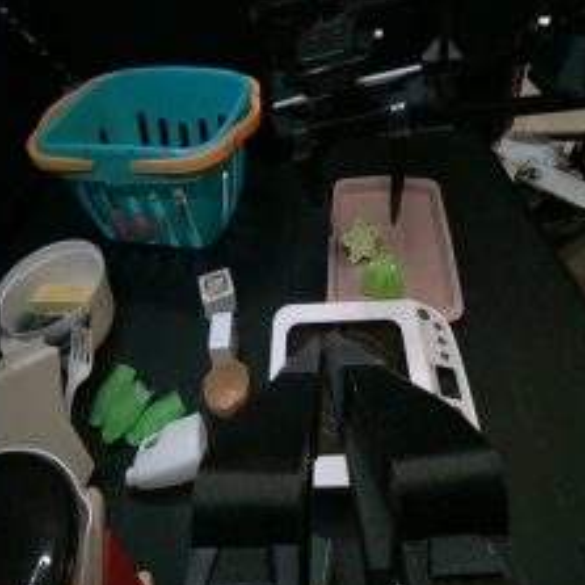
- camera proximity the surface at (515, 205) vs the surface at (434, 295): The surface at (434, 295).
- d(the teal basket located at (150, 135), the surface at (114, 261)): 15 cm.
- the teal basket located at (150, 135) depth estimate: 58 cm.
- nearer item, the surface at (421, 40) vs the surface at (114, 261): The surface at (114, 261).
